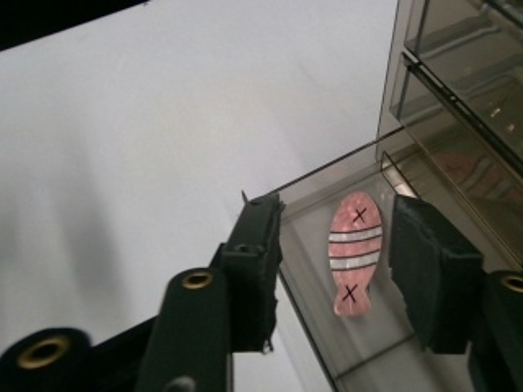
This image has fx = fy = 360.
If this photo were cropped to just its left half, would most of the pink fish clip survive the crop?
no
Assuming x increases rightward, does the pink fish clip have a larger x-coordinate than the image's centre pixel?
yes
Hooking the pulled-out drawer seen at column 379, row 343 and towing it leftward across the picture would take it which way, toward the centre or away from the centre?
toward the centre
